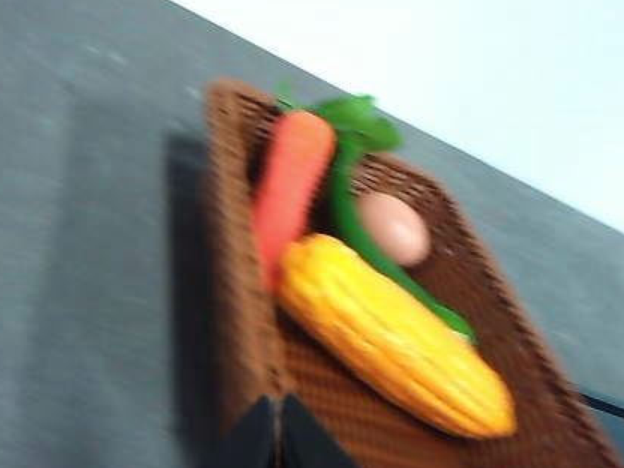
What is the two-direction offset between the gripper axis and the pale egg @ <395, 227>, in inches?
The alignment correction needed for the pale egg @ <395, 227> in the gripper's frame is 2.9 in to the right and 2.7 in down.
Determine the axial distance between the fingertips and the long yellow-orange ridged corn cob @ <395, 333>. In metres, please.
0.176 m ahead.
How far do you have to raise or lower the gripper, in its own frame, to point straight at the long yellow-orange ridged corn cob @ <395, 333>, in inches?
The up/down offset of the long yellow-orange ridged corn cob @ <395, 333> from the tool axis, in the gripper's own frame, is 3.0 in down.
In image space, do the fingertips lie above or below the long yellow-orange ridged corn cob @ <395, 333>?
The fingertips appear below the long yellow-orange ridged corn cob @ <395, 333> in the picture.
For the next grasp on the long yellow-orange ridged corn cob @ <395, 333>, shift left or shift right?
I'm going with right.
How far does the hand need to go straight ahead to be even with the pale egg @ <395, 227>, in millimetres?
Something like 308 mm.
